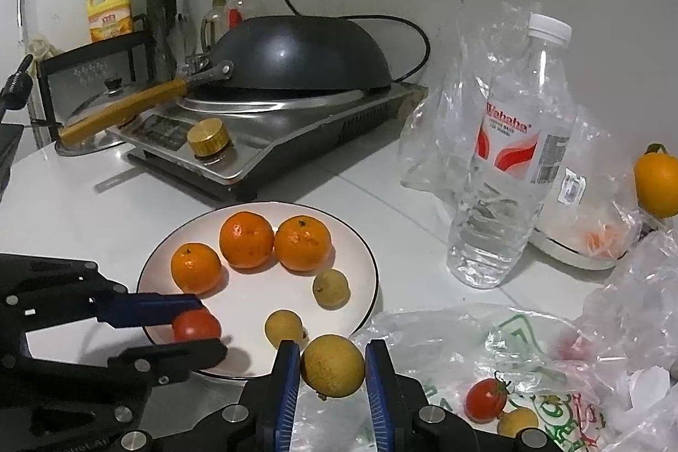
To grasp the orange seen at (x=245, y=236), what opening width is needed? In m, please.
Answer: 0.042 m
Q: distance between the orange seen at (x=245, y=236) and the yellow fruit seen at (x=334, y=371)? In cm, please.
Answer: 16.1 cm
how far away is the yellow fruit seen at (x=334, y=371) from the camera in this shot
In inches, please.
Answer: 4.5 in
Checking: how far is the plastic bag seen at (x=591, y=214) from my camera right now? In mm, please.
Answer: 264 mm
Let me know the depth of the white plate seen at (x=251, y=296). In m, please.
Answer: 0.253 m
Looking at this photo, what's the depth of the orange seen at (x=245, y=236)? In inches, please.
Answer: 9.9 in
